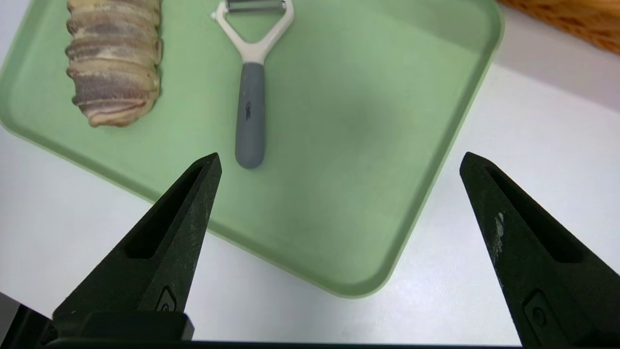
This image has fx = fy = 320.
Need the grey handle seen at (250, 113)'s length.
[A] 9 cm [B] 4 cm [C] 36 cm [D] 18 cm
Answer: [A] 9 cm
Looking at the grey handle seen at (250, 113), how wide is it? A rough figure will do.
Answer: 2 cm
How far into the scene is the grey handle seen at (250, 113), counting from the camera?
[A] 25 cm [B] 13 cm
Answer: [A] 25 cm
